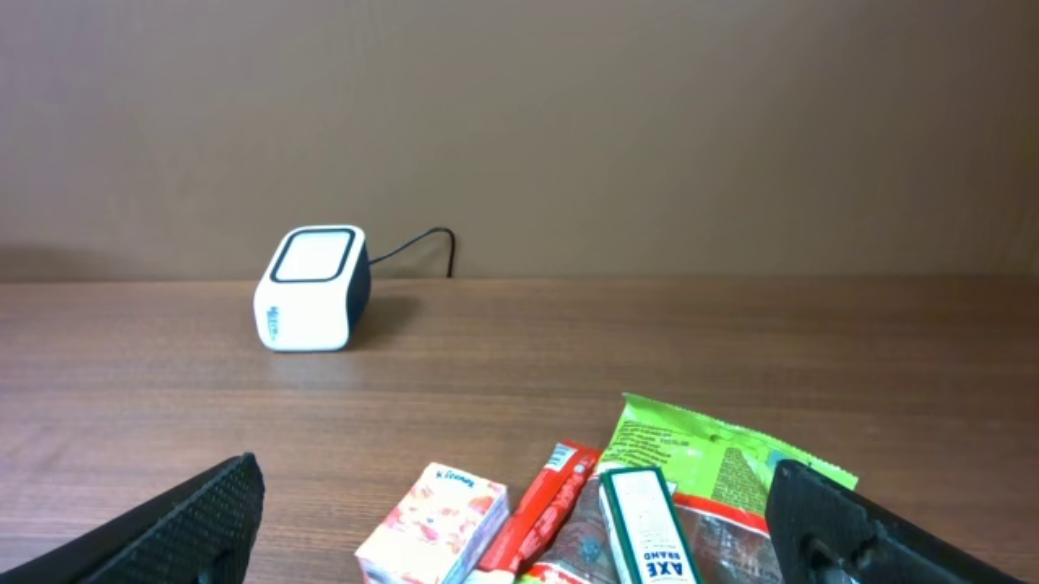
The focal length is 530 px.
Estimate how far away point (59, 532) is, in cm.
32.2
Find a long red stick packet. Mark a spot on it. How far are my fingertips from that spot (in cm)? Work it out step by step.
Where the fingertips would meet: pixel (513, 483), depth ≈ 9.5 cm
Long red stick packet: pixel (521, 542), depth ≈ 27.9 cm
Forward = object depth − fingertip depth = 27.9 − 9.5 = 18.4 cm
Right of the fingertips ≈ 0.4 cm
Down from the fingertips ≈ 9.9 cm
Total distance = √(forward² + right² + down²) = √(18.4² + 0.4² + 9.9²) = 20.9 cm
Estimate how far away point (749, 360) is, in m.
0.454
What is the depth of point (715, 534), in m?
0.266
